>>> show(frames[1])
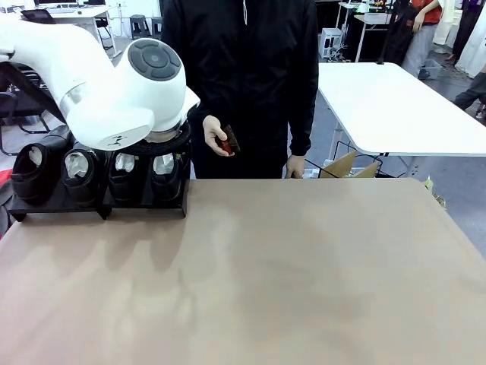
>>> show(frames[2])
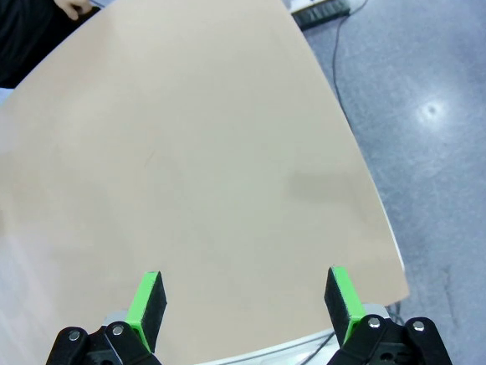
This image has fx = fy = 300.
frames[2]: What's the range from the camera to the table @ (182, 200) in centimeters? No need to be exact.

41

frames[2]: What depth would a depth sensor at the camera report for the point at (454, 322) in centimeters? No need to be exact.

114

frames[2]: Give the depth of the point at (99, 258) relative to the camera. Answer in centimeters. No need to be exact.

45

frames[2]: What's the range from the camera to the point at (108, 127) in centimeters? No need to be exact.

42

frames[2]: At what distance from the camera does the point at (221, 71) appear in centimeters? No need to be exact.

38

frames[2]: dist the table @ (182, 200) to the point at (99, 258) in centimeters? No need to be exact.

18

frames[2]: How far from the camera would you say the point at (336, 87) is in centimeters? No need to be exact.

121

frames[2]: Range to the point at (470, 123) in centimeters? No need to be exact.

108

